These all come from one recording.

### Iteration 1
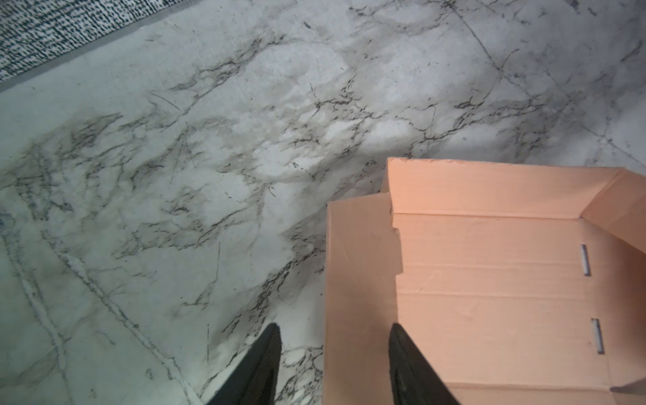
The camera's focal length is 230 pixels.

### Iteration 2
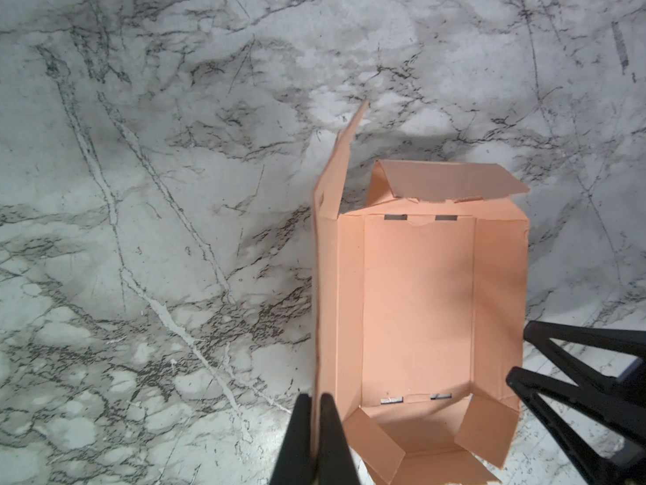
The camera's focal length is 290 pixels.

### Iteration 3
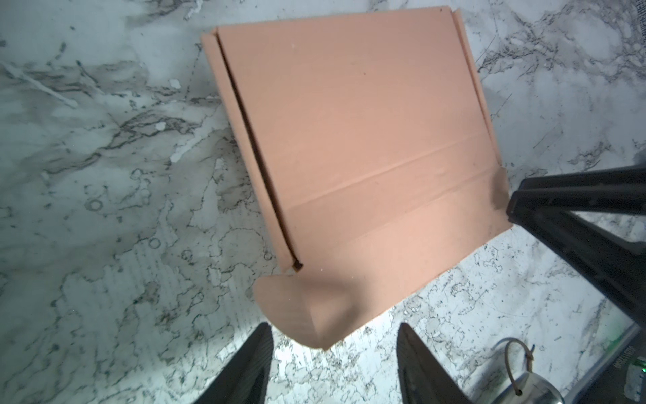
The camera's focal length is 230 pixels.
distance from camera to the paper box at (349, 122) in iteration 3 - 10.5 cm.
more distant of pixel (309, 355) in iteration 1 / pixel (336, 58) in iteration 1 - Pixel (336, 58) in iteration 1.
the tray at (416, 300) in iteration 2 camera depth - 23.3 cm.
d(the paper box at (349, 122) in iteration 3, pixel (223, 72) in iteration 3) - 5.5 cm.
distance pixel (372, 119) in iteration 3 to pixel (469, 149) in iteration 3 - 6.3 cm.
